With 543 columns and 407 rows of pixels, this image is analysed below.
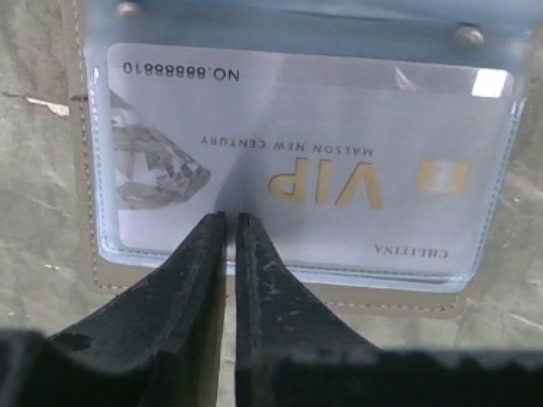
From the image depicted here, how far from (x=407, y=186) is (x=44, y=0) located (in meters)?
0.09

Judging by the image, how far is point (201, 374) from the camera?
0.306 ft

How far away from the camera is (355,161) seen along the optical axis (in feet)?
0.46

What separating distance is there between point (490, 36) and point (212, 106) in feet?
0.20

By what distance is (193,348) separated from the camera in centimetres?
8.4

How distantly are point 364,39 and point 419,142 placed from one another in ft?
0.09

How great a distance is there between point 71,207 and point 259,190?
52mm

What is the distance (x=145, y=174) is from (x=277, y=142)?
0.104 ft

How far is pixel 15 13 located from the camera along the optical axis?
0.14 m

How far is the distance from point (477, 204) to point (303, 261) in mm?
44

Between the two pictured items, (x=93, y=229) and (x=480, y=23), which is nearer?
(x=480, y=23)

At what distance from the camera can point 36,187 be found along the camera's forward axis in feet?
0.52

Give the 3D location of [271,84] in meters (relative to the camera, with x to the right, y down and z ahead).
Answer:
(0.000, -0.025, 0.132)

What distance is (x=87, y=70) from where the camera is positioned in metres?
0.13

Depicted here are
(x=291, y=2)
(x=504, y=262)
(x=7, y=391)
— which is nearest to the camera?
(x=7, y=391)

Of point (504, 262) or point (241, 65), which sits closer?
point (241, 65)

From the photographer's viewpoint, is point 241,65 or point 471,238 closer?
point 241,65

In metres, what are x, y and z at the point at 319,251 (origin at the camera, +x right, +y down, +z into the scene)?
(0.012, 0.011, 0.155)

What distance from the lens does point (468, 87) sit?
132mm

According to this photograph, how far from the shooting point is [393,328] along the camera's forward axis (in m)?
0.19

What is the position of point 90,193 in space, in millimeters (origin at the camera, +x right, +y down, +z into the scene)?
(-47, -3, 160)

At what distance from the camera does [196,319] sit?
0.287 feet

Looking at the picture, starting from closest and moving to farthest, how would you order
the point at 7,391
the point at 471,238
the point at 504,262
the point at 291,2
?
the point at 7,391 → the point at 291,2 → the point at 471,238 → the point at 504,262
